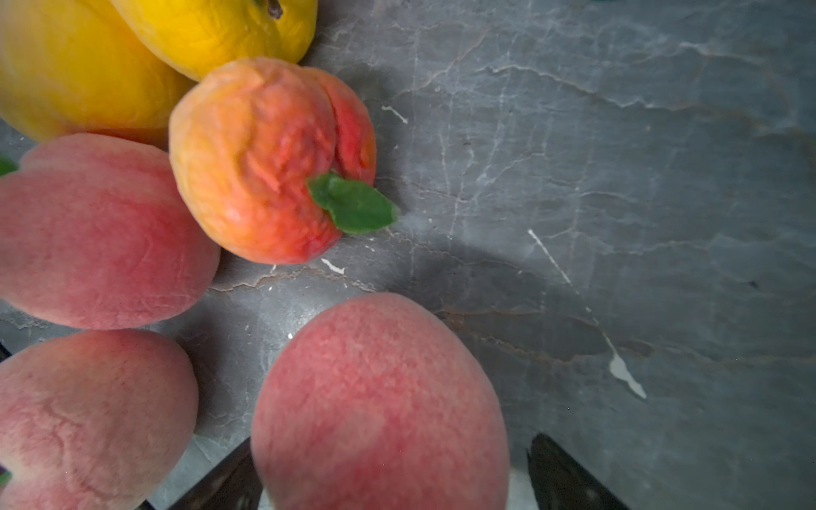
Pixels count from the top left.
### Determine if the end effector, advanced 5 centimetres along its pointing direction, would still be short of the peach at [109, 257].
no

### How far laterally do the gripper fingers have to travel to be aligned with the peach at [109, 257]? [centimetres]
10 centimetres left

